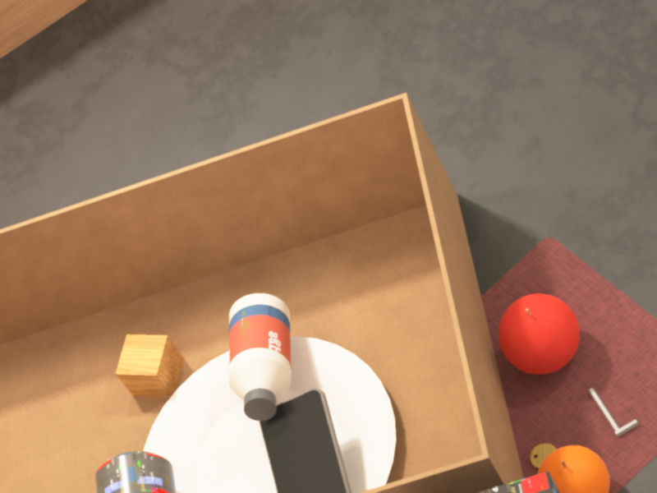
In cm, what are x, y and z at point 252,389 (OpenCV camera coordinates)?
(-7.0, 13.1, 218.3)

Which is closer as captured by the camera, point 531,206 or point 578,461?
point 578,461

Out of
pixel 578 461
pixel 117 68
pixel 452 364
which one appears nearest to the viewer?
pixel 578 461

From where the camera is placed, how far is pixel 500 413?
2125 mm

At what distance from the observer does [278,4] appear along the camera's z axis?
2545 millimetres

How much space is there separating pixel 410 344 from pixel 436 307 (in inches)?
1.77

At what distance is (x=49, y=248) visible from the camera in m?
2.298

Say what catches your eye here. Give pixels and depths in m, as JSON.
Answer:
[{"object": "bottle", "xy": [259, 353], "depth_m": 2.194}, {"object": "hex key", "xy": [609, 416], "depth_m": 2.138}]

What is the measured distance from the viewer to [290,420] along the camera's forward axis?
85.98 inches

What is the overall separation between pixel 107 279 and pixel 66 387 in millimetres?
114

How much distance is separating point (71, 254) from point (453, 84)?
1.396ft

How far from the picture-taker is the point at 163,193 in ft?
7.405

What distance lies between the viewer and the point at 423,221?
232.5 cm

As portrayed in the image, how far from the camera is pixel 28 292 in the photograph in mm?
2349

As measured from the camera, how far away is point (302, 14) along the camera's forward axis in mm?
2527

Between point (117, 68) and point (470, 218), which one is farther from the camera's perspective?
point (117, 68)

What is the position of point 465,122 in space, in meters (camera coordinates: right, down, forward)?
(0.137, -0.124, 2.378)

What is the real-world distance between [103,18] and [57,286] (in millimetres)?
397
